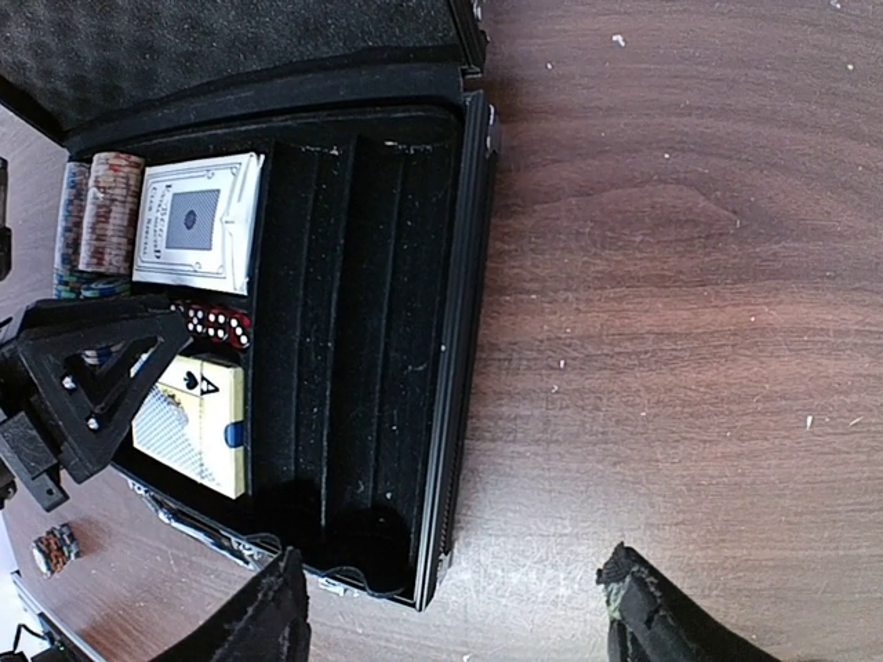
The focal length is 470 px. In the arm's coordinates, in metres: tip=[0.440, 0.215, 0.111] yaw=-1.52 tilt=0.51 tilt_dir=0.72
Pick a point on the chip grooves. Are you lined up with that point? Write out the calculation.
Chip grooves: at (352, 317)
Going straight down, the gripper lands at: (534, 457)
Error right in the image ≈ -0.070 m
Error up in the image ≈ 0.059 m
Image right, in the arm's axes = (cos(yaw), sin(yaw)) = (cos(-1.52), sin(-1.52)) = (0.051, -0.999)
Image up, in the arm's axes = (-sin(yaw), cos(yaw)) = (0.999, 0.051)
Move = error right × image right + error up × image up = -0.070 × (0.051, -0.999) + 0.059 × (0.999, 0.051) = (0.055, 0.073) m
Target = tip + move = (0.440, 0.215) + (0.055, 0.073) = (0.495, 0.288) m
Distance to move = √(0.055² + 0.073²) = 0.091 m
Lined up (within 0.02 m)? 0.091 ≥ 0.02, so no
